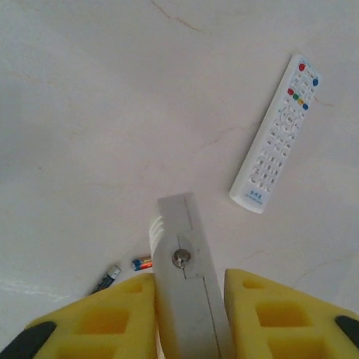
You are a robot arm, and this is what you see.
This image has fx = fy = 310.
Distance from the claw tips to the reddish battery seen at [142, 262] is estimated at 0.22 meters.
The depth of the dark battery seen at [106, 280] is 0.28 meters.
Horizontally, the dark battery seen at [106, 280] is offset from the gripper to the left.
